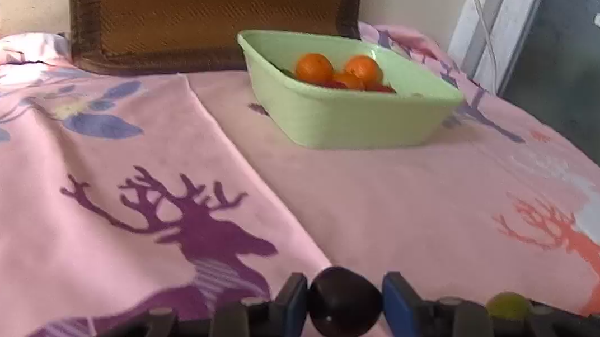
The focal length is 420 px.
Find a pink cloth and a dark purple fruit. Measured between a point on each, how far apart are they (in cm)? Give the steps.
Pink cloth: at (19, 259), depth ≈ 15.1 cm
Dark purple fruit: at (342, 302), depth ≈ 14.1 cm
Offset in the image plane ≈ 15.7 cm
Depth offset = 15.1 − 14.1 = 1.0 cm
Straight-line distance = √(offset in the image plane² + depth offset²) = √(15.7² + 1.0²) = 15.7 cm
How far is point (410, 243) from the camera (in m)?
0.250
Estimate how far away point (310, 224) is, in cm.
23.8
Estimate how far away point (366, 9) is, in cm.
60.8
